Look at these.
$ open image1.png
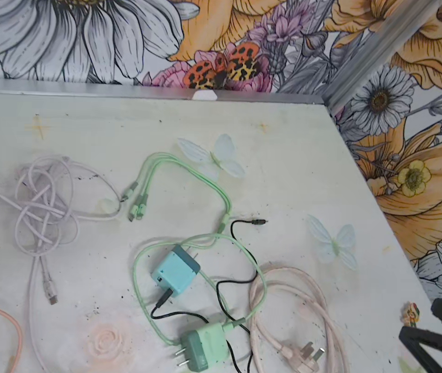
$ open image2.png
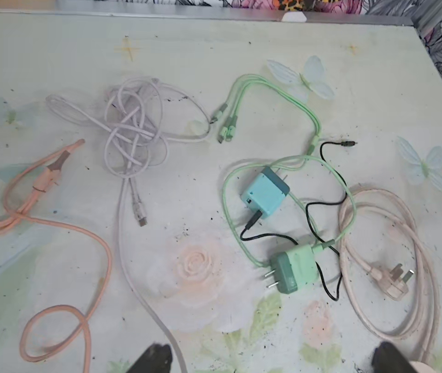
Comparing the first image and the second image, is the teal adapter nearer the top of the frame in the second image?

yes

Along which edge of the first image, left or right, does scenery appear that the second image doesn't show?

right

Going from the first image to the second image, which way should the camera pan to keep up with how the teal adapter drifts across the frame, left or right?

right

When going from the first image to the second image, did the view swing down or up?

down

